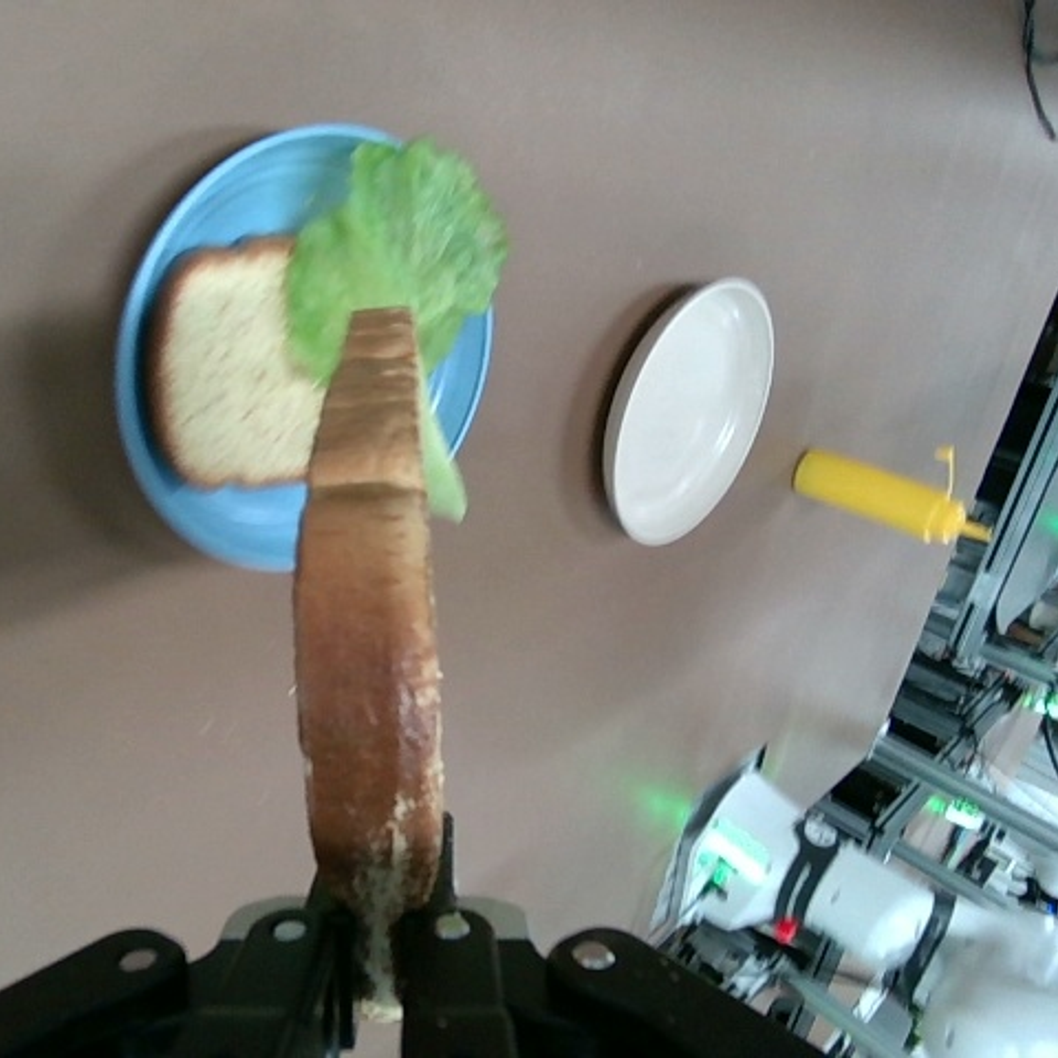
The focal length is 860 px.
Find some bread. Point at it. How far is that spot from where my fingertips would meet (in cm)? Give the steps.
Where the fingertips would meet: at (390, 861), depth ≈ 16.4 cm
Bread: at (232, 402), depth ≈ 36.8 cm
Forward = object depth − fingertip depth = 36.8 − 16.4 = 20.4 cm
Right of the fingertips ≈ -8.1 cm
Down from the fingertips ≈ -12.1 cm
Distance = √(forward² + right² + down²) = √(20.4² + (-8.1)² + (-12.1)²) = 25.1 cm
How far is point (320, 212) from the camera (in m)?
0.38
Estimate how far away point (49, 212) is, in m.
0.31
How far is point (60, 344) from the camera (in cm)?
33.0
